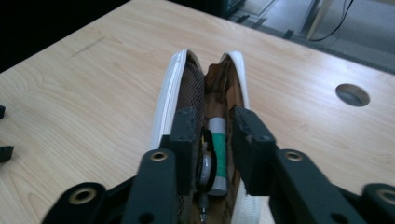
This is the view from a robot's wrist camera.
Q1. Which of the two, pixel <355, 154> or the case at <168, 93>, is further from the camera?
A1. Pixel <355, 154>.

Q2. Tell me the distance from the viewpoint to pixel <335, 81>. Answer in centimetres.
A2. Estimated at 34.3 cm.

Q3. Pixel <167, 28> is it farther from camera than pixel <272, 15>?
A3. No

